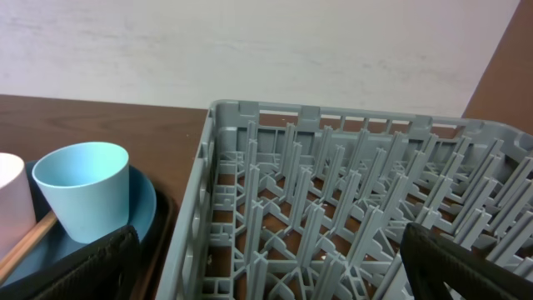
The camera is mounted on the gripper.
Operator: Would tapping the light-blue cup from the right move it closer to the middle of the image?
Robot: no
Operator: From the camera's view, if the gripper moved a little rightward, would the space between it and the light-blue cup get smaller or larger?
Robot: larger
